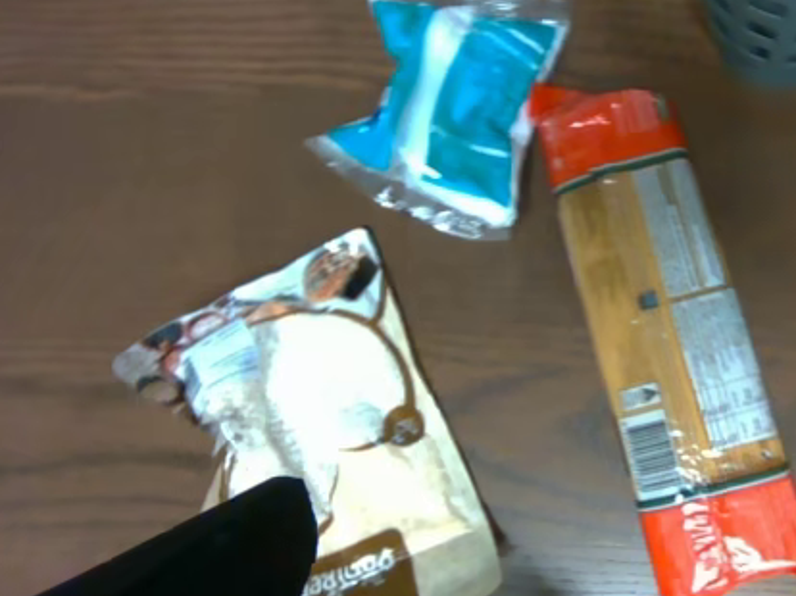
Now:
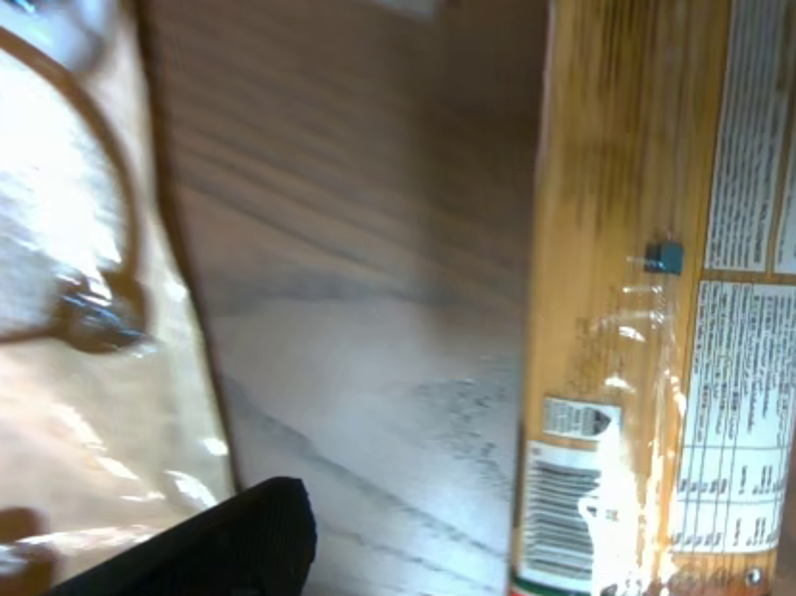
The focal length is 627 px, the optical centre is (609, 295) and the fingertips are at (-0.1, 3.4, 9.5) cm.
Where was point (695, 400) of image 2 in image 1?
[690, 365]
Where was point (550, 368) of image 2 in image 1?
[615, 376]
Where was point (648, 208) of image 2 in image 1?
[631, 280]
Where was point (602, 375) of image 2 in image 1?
[641, 369]
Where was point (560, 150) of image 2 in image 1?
[583, 271]
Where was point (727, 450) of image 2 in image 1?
[720, 386]
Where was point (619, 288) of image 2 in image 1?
[632, 322]
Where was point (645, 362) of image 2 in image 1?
[658, 354]
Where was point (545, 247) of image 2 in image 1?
[592, 318]
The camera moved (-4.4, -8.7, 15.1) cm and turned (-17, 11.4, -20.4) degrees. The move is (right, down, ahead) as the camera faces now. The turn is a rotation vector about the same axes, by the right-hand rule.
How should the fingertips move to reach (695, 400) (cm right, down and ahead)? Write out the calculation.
Same point in image 1: (690, 365)
Lens distortion: small
Corrected for the turn = (690, 365) rotated by (17, -11.4, 20.4) degrees = (570, 183)
Shift in y = 183 - 400 = -217 px
Pixels from centre = 183 - 295 = -112 px
Depth = (focal length * move down - pixels from centre * move ahead) / shift = (627 * (-8.7) - (-112) * 15.1) / (-217) = (-5454.9 - (-1691.2)) / (-217) = -3763.7 / (-217) = 17.3 cm
Right of the camera = (x - centre x) * depth / focal length = (695 - 609) * 17.3 / 627 = 2.4 cm
Down from the camera = (y - centre y) * depth / focal length = (400 - 295) * 17.3 / 627 = 2.9 cm
From the fingertips = (right, down, depth) - fingertips = (2.4, 2.9, 17.3) - (-0.1, 3.4, 9.5) = (2.5, -0.5, 7.8) cm
Between the fingers? no
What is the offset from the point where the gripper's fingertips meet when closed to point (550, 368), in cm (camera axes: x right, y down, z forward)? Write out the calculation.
Same point in image 1: (615, 376)
Lens distortion: small
Corrected for the turn = (615, 376) rotated by (17, -11.4, 20.4) degrees = (494, 166)
Shift in y = 166 - 368 = -202 px
Pixels from centre = 166 - 295 = -129 px
Depth = (focal length * move down - pixels from centre * move ahead) / shift = (627 * (-8.7) - (-129) * 15.1) / (-202) = (-5454.9 - (-1947.9)) / (-202) = -3507 / (-202) = 17.4 cm
Right of the camera = (x - centre x) * depth / focal length = (550 - 609) * 17.4 / 627 = -1.6 cm
Down from the camera = (y - centre y) * depth / focal length = (368 - 295) * 17.4 / 627 = 2.0 cm
From the fingertips = (right, down, depth) - fingertips = (-1.6, 2.0, 17.4) - (-0.1, 3.4, 9.5) = (-1.5, -1.4, 7.9) cm
Between the fingers? no
